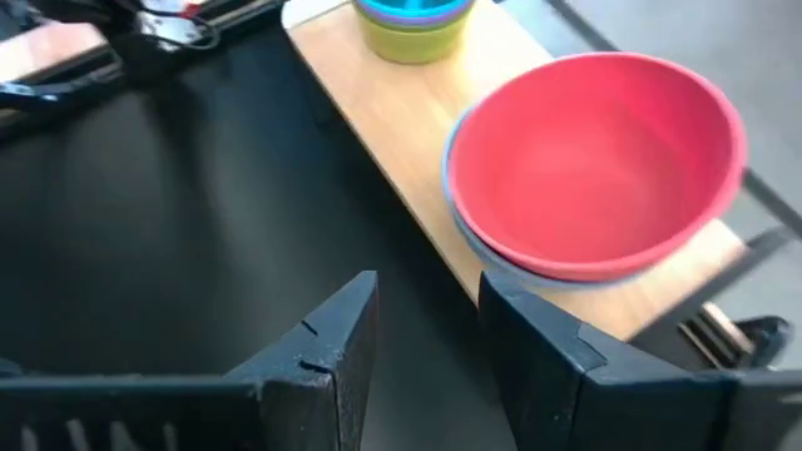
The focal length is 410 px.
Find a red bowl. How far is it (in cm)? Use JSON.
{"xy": [595, 155], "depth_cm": 27.7}
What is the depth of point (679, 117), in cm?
23.2
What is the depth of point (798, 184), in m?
1.415
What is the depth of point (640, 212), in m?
0.248
